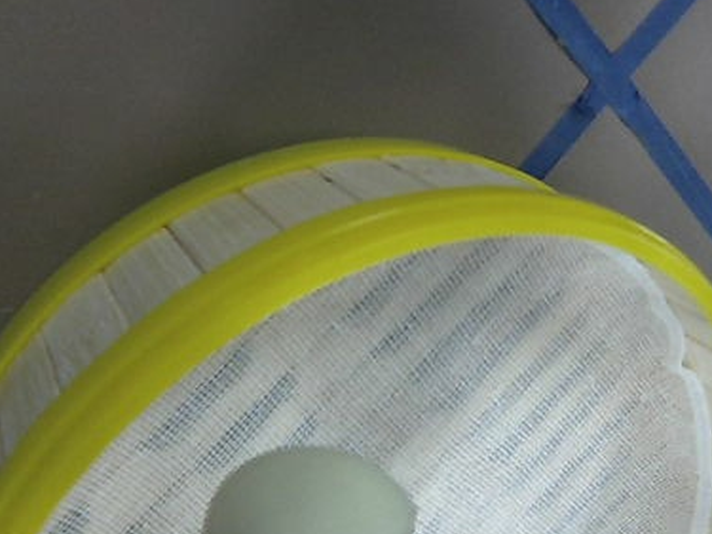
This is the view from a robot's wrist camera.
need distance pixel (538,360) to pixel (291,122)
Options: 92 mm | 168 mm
92 mm
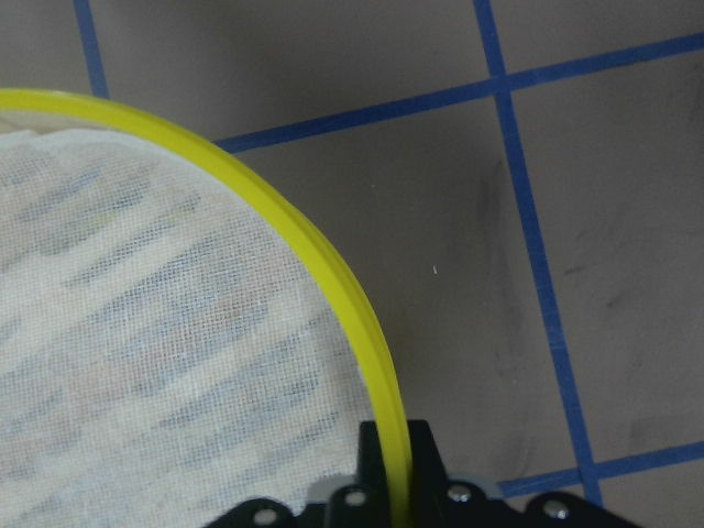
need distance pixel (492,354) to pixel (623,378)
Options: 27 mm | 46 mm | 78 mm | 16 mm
78 mm
